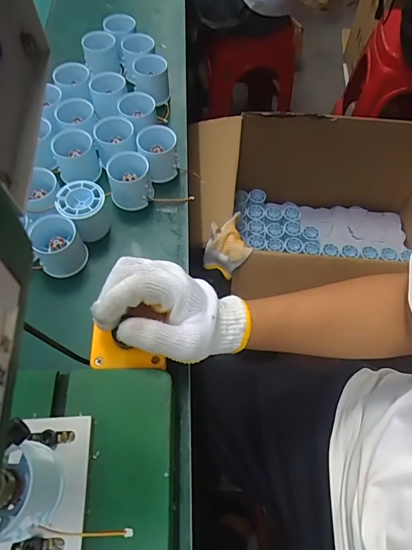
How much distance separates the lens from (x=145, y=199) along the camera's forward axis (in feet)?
1.636

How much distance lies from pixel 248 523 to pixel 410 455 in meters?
0.620

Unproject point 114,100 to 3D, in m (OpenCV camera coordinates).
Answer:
(-0.130, -0.248, 0.552)

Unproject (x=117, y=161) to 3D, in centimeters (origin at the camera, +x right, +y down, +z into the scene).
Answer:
(-11.1, -14.2, 48.7)

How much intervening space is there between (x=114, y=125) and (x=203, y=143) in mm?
596

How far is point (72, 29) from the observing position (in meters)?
0.742

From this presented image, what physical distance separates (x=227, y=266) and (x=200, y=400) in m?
0.325

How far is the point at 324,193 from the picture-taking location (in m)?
1.321

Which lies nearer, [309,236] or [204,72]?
[309,236]

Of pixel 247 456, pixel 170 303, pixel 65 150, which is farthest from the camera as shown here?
pixel 247 456

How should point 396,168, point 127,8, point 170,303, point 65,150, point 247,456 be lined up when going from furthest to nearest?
point 396,168
point 127,8
point 247,456
point 65,150
point 170,303

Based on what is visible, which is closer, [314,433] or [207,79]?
[314,433]

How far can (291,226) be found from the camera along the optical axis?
1249 millimetres

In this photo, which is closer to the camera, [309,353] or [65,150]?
[309,353]

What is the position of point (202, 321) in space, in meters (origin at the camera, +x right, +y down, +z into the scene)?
(-0.003, 0.042, 0.346)

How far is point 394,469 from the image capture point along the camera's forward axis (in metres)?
0.381

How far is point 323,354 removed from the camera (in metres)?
0.441

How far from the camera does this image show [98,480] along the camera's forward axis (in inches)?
11.63

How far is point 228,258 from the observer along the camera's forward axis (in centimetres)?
82.7

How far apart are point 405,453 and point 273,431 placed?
0.737ft

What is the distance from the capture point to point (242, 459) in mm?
561

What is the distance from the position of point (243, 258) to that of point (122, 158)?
38.8cm

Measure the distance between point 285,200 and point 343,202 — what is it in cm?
19.8
